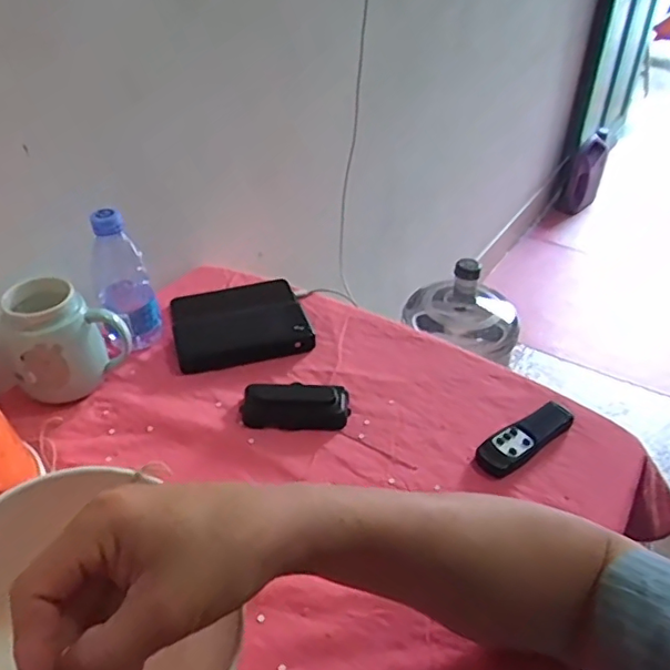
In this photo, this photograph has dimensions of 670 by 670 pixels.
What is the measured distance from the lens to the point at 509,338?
149.1 cm

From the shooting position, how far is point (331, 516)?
0.323 meters

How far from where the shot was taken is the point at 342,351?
0.724 meters

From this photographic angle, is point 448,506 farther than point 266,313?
No

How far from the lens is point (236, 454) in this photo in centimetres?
59.9

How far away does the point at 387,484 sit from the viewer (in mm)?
580

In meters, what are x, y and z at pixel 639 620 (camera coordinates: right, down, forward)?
(0.176, 0.165, 0.361)

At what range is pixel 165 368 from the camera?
69.3 cm

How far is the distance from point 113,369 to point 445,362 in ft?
1.219

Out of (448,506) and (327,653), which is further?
(327,653)

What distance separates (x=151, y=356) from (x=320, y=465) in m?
0.249

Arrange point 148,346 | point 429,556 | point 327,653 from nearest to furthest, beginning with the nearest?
point 429,556 → point 327,653 → point 148,346

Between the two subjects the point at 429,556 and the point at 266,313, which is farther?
the point at 266,313

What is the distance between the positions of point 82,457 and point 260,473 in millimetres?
170

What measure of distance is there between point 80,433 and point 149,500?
359 mm

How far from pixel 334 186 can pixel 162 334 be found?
1.346 ft

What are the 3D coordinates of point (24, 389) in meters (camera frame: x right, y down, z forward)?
(-0.323, 0.057, 0.649)

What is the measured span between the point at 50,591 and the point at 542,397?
522mm

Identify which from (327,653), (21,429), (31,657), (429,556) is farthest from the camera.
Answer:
(21,429)

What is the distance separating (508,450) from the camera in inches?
23.41

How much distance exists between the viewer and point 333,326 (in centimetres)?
76.0

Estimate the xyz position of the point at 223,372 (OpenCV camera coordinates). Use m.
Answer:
(-0.125, 0.042, 0.696)

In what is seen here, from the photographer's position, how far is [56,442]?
1.987 ft
